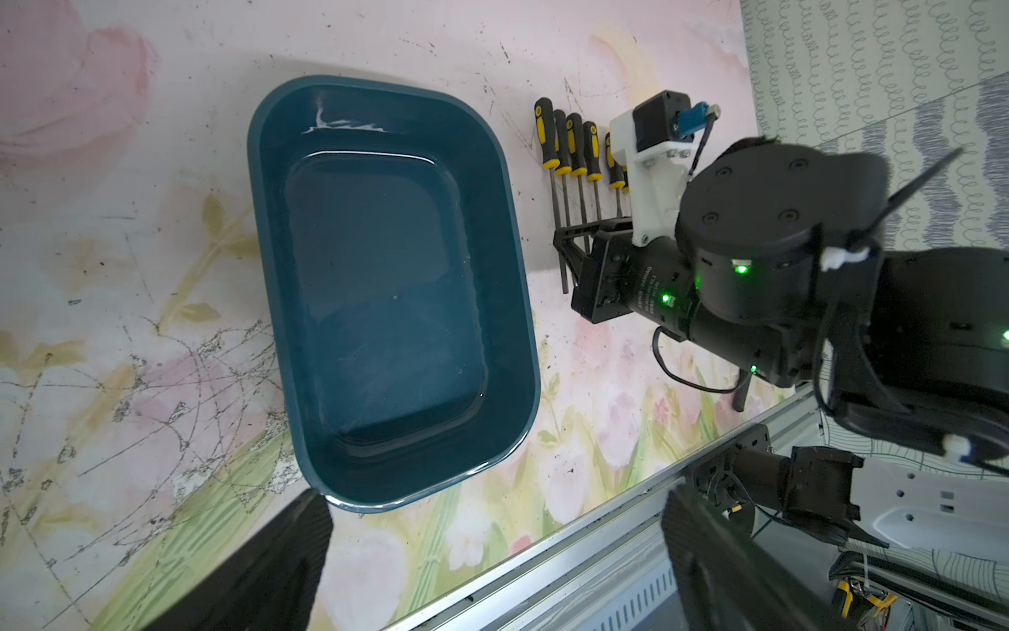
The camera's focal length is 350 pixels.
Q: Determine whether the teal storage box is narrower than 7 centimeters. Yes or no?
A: no
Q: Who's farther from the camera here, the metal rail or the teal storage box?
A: the metal rail
